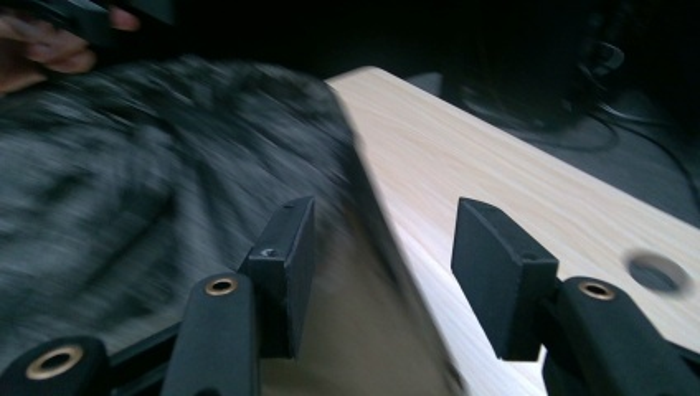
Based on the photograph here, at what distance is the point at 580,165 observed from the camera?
151.0 cm

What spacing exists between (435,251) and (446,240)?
20 mm

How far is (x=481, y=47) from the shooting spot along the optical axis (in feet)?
5.132

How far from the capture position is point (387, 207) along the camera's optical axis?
1.364ft

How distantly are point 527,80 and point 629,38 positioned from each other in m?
0.586

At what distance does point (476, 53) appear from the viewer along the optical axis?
1593mm

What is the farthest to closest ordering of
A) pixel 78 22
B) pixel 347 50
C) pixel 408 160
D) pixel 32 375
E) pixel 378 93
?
pixel 347 50, pixel 378 93, pixel 408 160, pixel 78 22, pixel 32 375

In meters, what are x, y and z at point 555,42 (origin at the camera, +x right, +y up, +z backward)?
(0.808, 0.612, -1.397)

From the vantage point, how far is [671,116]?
159.3 cm

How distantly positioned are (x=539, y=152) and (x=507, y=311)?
46.3 cm

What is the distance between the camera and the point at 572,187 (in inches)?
16.49

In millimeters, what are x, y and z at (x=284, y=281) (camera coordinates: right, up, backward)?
(-13, -17, -71)

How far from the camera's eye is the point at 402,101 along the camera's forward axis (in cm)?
59.3

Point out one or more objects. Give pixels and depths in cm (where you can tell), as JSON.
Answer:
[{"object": "tabletop", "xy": [510, 177], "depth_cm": 43.9}, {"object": "bag", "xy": [141, 165]}]

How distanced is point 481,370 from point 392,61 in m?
1.464

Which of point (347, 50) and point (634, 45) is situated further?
point (634, 45)

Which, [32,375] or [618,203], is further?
[618,203]

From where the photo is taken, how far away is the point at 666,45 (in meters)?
1.574
